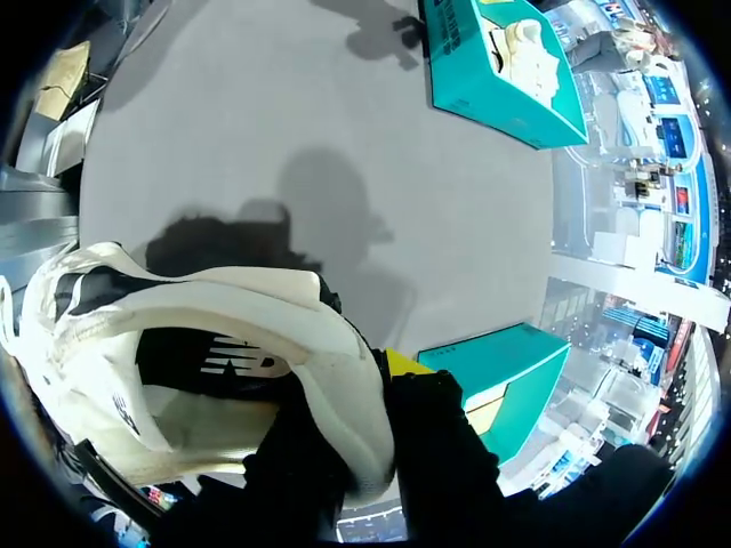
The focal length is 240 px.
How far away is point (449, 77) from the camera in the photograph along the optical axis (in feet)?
0.873

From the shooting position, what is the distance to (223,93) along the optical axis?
22.8 cm

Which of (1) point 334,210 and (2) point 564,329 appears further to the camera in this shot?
(2) point 564,329

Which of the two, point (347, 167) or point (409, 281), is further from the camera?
point (409, 281)

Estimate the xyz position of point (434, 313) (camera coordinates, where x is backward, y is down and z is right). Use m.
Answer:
(-0.385, 0.083, 0.106)

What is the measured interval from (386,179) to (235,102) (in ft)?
0.805

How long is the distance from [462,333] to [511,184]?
302mm

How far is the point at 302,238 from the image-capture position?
0.994ft

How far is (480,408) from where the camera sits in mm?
481

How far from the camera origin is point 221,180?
256 mm

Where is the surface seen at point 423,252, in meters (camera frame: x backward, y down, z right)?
(-0.359, -0.016, 0.079)

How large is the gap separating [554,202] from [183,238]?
727 mm

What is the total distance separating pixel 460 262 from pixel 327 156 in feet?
0.866

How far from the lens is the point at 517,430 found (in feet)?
1.404

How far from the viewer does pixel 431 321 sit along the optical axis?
0.386 meters

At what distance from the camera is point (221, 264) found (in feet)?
0.903

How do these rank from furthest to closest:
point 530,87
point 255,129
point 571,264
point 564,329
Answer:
point 564,329, point 571,264, point 530,87, point 255,129

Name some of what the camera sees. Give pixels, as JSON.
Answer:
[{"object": "heel wall", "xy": [366, 389]}]
